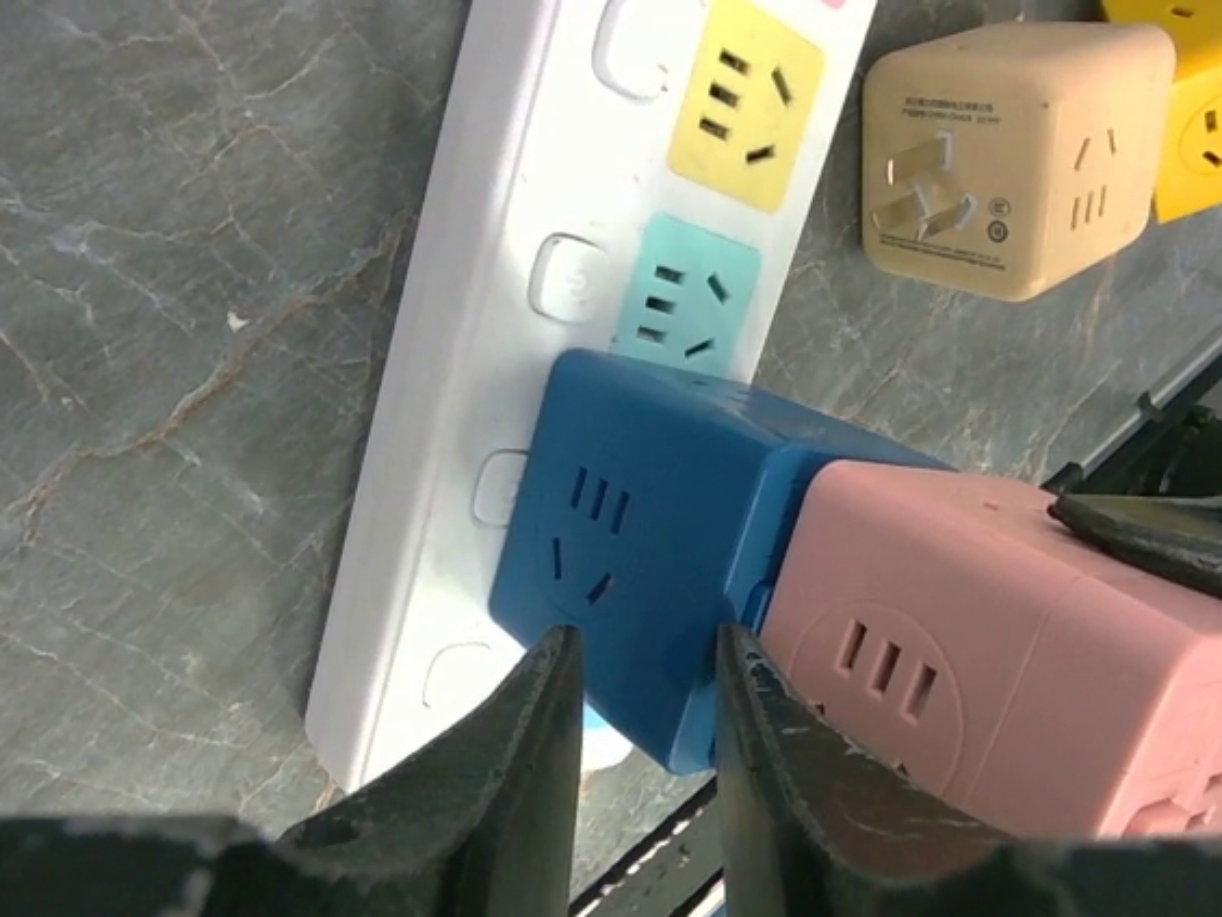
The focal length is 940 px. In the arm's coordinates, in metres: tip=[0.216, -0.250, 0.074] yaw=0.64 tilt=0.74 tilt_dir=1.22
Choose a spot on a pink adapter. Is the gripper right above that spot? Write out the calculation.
Pink adapter: at (1075, 694)
Where the gripper would land: (514, 542)
Offset right in the picture ≈ 0.018 m
Offset up in the picture ≈ 0.018 m, ignoring height (the point only appears below the landing spot because of the viewpoint)
Picture right, in the arm's axes = (cos(yaw), sin(yaw)) = (cos(0.64), sin(0.64)) = (0.802, 0.597)
Picture up, in the arm's axes = (-sin(yaw), cos(yaw)) = (-0.597, 0.802)
Move = offset right · picture right + offset up · picture up = 0.018 · (0.802, 0.597) + 0.018 · (-0.597, 0.802) = (0.004, 0.025) m
Target = tip + move = (0.216, -0.250) + (0.004, 0.025) = (0.220, -0.225) m
Length of the move = √(0.004² + 0.025²) = 0.025 m
Lined up (within 0.02 m)? 0.025 ≥ 0.02, so no
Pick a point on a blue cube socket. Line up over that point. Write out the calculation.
Blue cube socket: at (681, 456)
Where the gripper would land: (514, 542)
Offset right in the picture ≈ 0.016 m
Offset up in the picture ≈ 0.024 m
Picture right, in the arm's axes = (cos(yaw), sin(yaw)) = (cos(0.64), sin(0.64)) = (0.802, 0.597)
Picture up, in the arm's axes = (-sin(yaw), cos(yaw)) = (-0.597, 0.802)
Move = offset right · picture right + offset up · picture up = 0.016 · (0.802, 0.597) + 0.024 · (-0.597, 0.802) = (-0.001, 0.029) m
Target = tip + move = (0.216, -0.250) + (-0.001, 0.029) = (0.215, -0.221) m
Length of the move = √((-0.001)² + 0.029²) = 0.029 m
Lined up to begin with (within 0.02 m)? 0.029 ≥ 0.02, so no
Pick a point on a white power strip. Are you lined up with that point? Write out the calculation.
White power strip: at (553, 183)
Where the gripper would land: (514, 542)
Offset right in the picture ≈ 0.018 m
Offset up in the picture ≈ 0.061 m
Picture right, in the arm's axes = (cos(yaw), sin(yaw)) = (cos(0.64), sin(0.64)) = (0.802, 0.597)
Picture up, in the arm's axes = (-sin(yaw), cos(yaw)) = (-0.597, 0.802)
Move = offset right · picture right + offset up · picture up = 0.018 · (0.802, 0.597) + 0.061 · (-0.597, 0.802) = (-0.022, 0.060) m
Target = tip + move = (0.216, -0.250) + (-0.022, 0.060) = (0.194, -0.190) m
Length of the move = √((-0.022)² + 0.060²) = 0.064 m
Lined up (within 0.02 m)? 0.064 ≥ 0.02, so no
